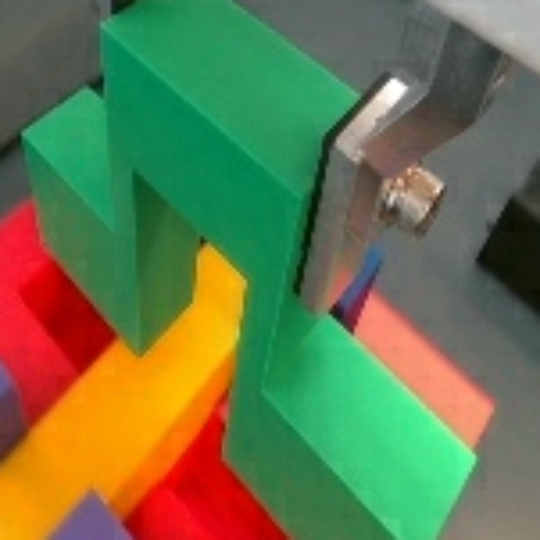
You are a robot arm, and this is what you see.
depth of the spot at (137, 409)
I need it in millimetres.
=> 214 mm
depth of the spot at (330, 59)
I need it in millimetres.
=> 493 mm
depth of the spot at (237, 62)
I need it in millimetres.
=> 135 mm
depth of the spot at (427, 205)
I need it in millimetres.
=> 108 mm
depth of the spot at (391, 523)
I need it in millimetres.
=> 143 mm
